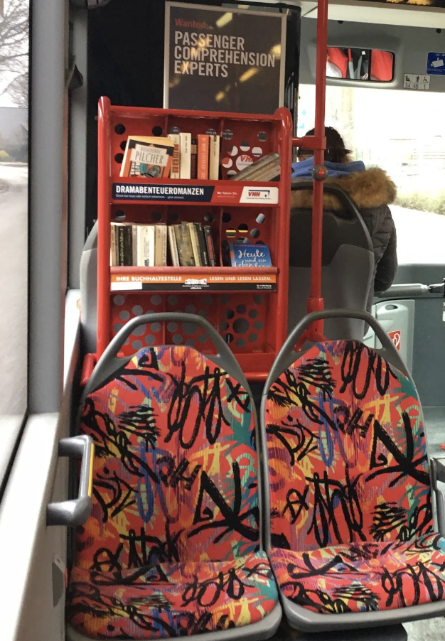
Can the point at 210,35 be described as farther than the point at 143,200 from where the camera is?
Yes

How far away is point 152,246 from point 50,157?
650 millimetres

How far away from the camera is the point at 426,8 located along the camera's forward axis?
3611 millimetres

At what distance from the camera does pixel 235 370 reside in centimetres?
187

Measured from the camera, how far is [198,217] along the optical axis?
2.22m

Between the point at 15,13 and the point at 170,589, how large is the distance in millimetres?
1348

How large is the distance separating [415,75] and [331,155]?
1.51m

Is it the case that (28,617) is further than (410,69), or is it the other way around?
(410,69)

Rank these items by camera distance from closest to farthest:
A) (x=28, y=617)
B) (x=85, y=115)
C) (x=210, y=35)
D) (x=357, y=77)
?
(x=28, y=617) < (x=210, y=35) < (x=85, y=115) < (x=357, y=77)

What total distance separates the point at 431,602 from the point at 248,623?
0.46 m

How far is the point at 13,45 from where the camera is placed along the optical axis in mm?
1304

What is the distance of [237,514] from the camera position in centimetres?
180

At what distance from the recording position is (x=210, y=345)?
2307 millimetres

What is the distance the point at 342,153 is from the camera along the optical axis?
2844 millimetres

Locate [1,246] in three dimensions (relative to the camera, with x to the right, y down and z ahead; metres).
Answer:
(-0.42, -0.14, 1.24)

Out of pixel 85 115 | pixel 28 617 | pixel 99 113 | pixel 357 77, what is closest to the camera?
pixel 28 617

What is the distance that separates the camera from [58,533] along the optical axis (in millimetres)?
1544

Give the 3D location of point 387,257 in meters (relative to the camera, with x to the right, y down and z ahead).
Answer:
(0.75, -0.29, 2.98)

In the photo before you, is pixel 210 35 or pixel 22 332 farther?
pixel 210 35

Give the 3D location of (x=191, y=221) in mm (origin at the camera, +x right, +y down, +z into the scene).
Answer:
(-104, -334, 2207)

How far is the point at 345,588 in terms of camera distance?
1.62 metres

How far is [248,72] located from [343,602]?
74.3 inches

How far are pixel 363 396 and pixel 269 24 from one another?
144 cm
